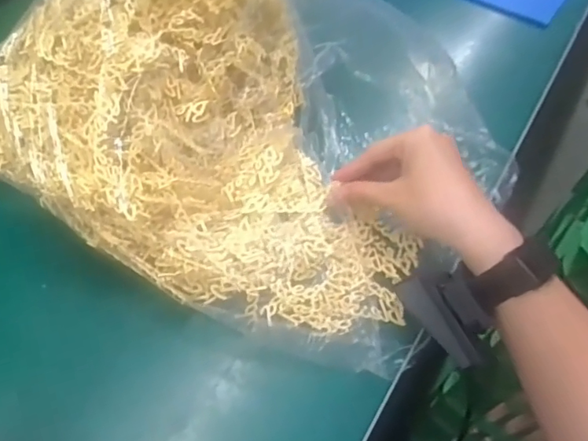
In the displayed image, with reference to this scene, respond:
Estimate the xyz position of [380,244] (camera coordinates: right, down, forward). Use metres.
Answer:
(0.068, 0.020, 0.436)

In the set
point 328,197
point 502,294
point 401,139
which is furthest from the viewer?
point 328,197

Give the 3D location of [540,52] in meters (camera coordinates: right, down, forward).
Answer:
(0.298, -0.209, 0.695)

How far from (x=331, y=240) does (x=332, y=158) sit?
0.10 metres

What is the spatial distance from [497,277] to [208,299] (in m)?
0.19

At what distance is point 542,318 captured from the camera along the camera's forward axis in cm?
33.9

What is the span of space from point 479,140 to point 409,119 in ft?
0.19

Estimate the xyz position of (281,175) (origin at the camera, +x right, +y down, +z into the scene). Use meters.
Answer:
(-0.013, -0.038, 0.433)

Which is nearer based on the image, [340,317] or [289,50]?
[340,317]

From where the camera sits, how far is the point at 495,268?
342 mm

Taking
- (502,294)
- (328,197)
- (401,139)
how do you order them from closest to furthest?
(502,294)
(401,139)
(328,197)

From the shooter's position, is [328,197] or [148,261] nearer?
[148,261]

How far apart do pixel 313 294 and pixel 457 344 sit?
10.1 cm

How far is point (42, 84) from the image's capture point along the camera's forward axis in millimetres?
348

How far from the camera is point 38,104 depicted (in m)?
0.34

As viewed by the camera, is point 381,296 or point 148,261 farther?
point 381,296

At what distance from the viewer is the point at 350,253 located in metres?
0.42

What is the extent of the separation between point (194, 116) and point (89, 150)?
10.2 centimetres

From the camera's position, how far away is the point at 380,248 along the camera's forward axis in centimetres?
43.5

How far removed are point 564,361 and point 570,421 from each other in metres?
0.04

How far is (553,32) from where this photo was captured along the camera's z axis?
68.3 cm

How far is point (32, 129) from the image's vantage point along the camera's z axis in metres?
0.34

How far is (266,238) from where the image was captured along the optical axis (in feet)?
1.26
